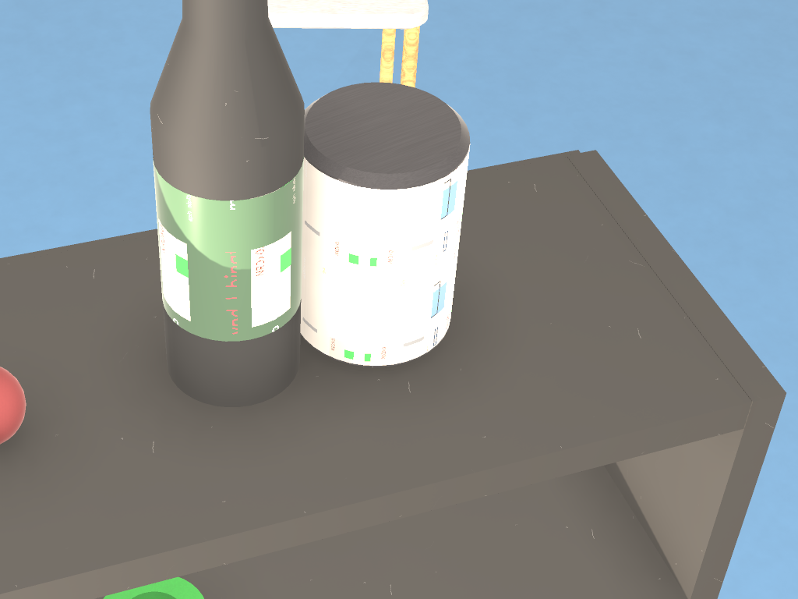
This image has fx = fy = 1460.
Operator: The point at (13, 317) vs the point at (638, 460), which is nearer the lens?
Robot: point at (13, 317)
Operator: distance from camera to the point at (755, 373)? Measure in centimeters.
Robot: 68
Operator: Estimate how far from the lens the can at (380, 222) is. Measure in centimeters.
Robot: 60
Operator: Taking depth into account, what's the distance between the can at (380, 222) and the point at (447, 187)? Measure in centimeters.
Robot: 3
